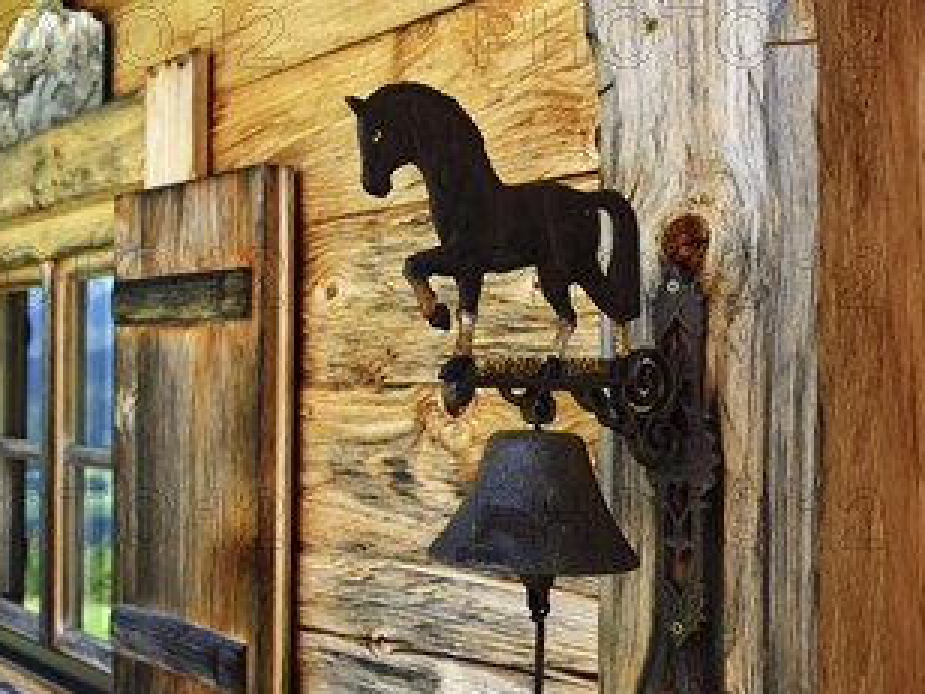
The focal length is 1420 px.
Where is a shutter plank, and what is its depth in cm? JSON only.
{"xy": [205, 470], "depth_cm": 159.6}
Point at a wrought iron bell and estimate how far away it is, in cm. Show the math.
Location: (536, 512)
Edge pixels: (460, 506), (617, 524)
Size in the image = sqrt((617 - 460)^2 + (524 - 506)^2) = 158 px
True size: about 11.4 cm
Distance from the camera = focal length * true size / size in the image = 1420 * 11.4 / 158 = 102.5 cm
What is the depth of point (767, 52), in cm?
105.1
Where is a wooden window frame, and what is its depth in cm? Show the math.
Location: (58, 449)
Edge pixels: (34, 220), (34, 677)
Size in the image = 677 - 220 = 457 px
True size: about 69.4 cm
Distance from the camera = focal length * true size / size in the image = 1420 * 69.4 / 457 = 215.6 cm
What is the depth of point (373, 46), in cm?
145.0
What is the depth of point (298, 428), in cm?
154.5
